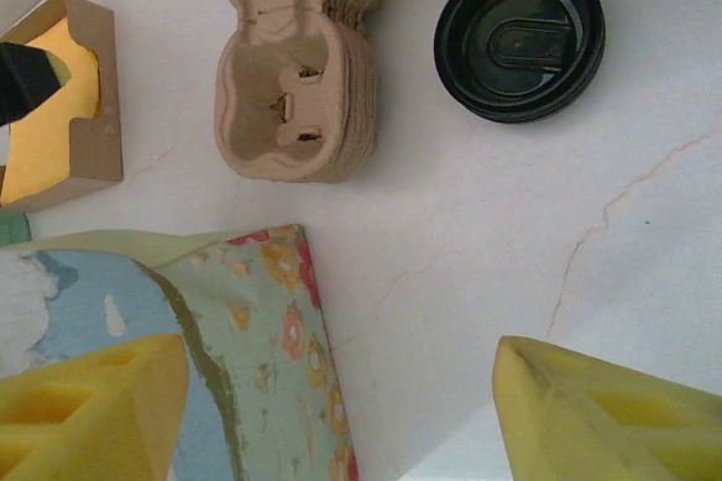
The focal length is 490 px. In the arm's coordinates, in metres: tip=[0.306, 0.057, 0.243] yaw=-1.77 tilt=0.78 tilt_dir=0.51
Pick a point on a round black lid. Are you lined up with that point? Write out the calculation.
Round black lid: pixel (522, 29)
Where the gripper would land if lowered straight down: (549, 275)
Offset right in the picture ≈ -0.005 m
Offset up in the picture ≈ 0.142 m
Picture right, in the arm's axes = (cos(yaw), sin(yaw)) = (cos(-1.77), sin(-1.77)) = (-0.198, -0.980)
Picture up, in the arm's axes = (-sin(yaw), cos(yaw)) = (0.980, -0.198)
Move = offset right · picture right + offset up · picture up = -0.005 · (-0.198, -0.980) + 0.142 · (0.980, -0.198) = (0.140, -0.023) m
New position = tip + move = (0.306, 0.057) + (0.140, -0.023) = (0.446, 0.034) m
Distance to move = √(0.140² + (-0.023)²) = 0.142 m
Lined up (within 0.02 m)? 0.142 ≥ 0.02, so no
